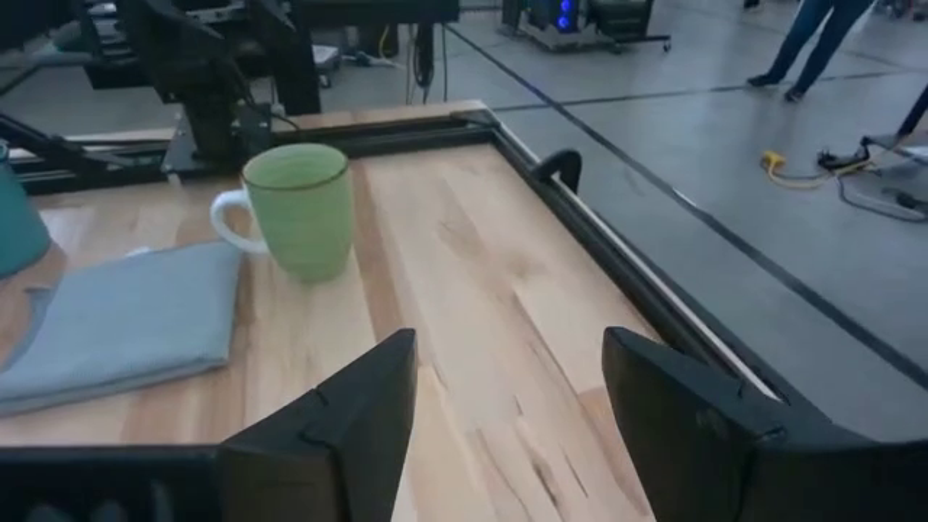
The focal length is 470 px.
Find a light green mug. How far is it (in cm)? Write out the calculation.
Location: (295, 195)
Edge pixels: (242, 175), (351, 232)
Apparent size = sqrt((351 - 242)^2 + (232 - 175)^2) = 123 px
Physical size: about 9.9 cm
Distance from the camera = focal length * physical size / apparent size = 470 * 9.9 / 123 = 37.8 cm
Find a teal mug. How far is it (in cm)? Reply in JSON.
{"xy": [23, 232], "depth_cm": 43.7}
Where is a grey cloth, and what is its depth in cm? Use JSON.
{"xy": [131, 328], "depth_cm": 36.0}
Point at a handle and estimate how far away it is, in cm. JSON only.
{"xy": [234, 197], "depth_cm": 39.3}
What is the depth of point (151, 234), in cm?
49.0
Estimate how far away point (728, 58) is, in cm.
436.8
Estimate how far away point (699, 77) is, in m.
3.92
